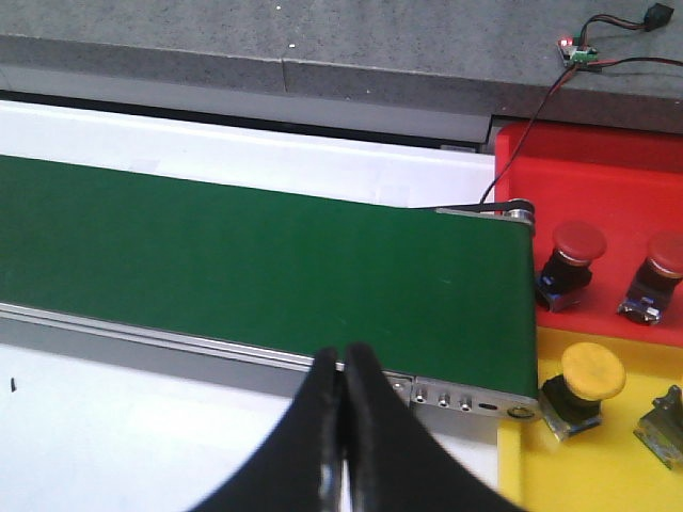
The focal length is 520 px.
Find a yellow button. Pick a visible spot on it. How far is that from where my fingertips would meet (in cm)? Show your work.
Where the fingertips would meet: pixel (351, 387), depth ≈ 11.7 cm
Yellow button: pixel (593, 372), depth ≈ 32.6 cm
Forward = object depth - fingertip depth = 32.6 - 11.7 = 20.9 cm
Right of the fingertips ≈ 15.4 cm
Down from the fingertips ≈ 4.8 cm
Total distance = √(forward² + right² + down²) = √(20.9² + 15.4² + 4.8²) = 26.4 cm
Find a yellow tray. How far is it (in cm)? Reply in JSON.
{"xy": [601, 469], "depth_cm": 36.1}
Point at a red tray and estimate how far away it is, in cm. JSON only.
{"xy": [615, 180], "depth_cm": 54.6}
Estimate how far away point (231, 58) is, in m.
0.548
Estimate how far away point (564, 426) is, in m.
0.361
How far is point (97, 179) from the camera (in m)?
0.468
